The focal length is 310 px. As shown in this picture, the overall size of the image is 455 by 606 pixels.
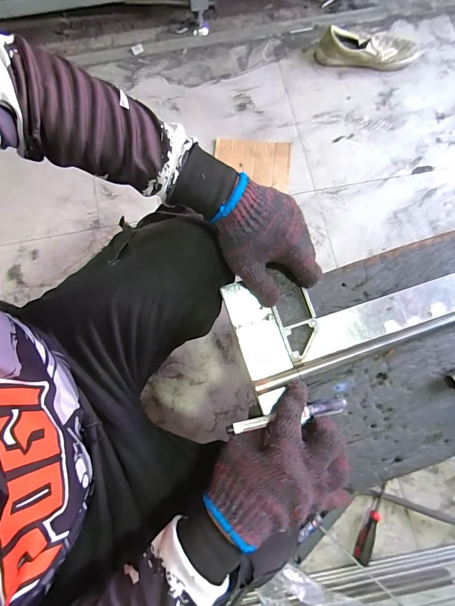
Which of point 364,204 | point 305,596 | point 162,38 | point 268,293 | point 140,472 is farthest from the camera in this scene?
point 162,38

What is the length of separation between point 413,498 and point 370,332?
583 millimetres

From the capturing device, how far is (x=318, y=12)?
37.85 inches

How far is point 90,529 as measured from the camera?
367 millimetres

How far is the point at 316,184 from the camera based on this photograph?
861mm

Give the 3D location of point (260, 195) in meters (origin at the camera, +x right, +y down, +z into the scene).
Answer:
(0.035, -0.116, 0.336)

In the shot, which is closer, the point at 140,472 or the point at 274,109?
the point at 140,472

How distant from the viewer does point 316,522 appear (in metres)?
0.671

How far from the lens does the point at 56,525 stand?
0.300m

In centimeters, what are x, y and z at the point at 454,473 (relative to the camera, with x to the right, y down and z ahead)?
(51.8, 39.0, 71.2)

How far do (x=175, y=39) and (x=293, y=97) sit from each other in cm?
40.9

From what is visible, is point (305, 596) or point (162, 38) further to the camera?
point (162, 38)

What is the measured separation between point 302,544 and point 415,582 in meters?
0.250

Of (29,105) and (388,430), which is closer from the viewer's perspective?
(29,105)

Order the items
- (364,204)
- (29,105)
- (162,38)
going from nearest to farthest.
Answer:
(29,105), (364,204), (162,38)

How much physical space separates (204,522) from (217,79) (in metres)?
1.086

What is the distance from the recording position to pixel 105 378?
0.403 metres

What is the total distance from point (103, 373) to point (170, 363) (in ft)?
1.207

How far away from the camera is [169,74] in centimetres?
94.7

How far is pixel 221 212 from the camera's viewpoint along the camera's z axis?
32.1cm

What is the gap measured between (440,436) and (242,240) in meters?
0.318

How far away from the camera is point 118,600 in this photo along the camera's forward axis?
27.4 centimetres

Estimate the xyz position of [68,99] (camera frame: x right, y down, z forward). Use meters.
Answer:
(-0.133, -0.170, 0.261)
